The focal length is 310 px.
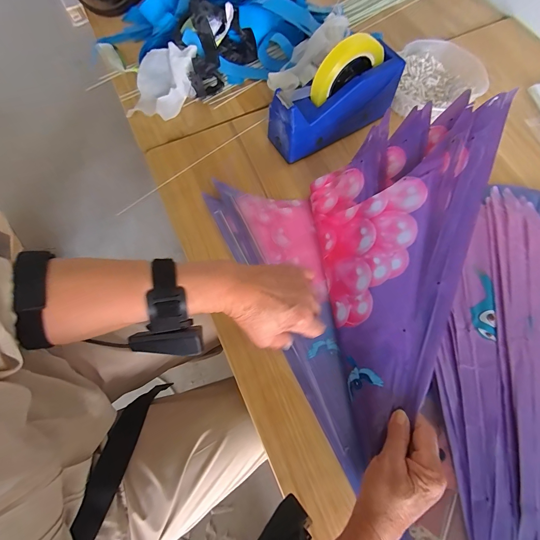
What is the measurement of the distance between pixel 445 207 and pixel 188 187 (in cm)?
36.2

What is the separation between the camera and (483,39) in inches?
23.74

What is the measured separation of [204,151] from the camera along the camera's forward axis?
0.519 meters

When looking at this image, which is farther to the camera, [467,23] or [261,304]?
[467,23]

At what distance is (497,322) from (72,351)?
0.512m

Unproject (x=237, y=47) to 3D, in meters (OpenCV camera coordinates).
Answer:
(-0.061, -0.416, 0.580)

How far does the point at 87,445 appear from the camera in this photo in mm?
326

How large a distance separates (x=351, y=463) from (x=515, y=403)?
19.1 centimetres

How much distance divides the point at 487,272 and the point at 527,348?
99mm

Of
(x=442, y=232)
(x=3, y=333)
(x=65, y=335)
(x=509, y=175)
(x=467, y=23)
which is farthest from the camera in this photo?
(x=467, y=23)

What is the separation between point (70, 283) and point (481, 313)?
444mm

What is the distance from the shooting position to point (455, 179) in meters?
0.349

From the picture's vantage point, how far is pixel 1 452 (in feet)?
0.646

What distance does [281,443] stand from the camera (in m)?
0.361

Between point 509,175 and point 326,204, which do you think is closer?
point 326,204

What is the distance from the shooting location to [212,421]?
384 millimetres

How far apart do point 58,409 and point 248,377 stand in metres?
0.204

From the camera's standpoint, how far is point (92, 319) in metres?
0.268

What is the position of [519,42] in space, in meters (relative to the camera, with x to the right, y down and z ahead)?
(0.475, -0.434, 0.591)

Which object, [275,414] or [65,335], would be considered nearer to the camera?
[65,335]

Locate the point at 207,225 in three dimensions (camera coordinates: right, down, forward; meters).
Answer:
(-0.092, -0.065, 0.458)

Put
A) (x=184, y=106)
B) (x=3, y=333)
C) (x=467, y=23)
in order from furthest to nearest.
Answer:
1. (x=467, y=23)
2. (x=184, y=106)
3. (x=3, y=333)

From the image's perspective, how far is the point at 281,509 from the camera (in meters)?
0.294
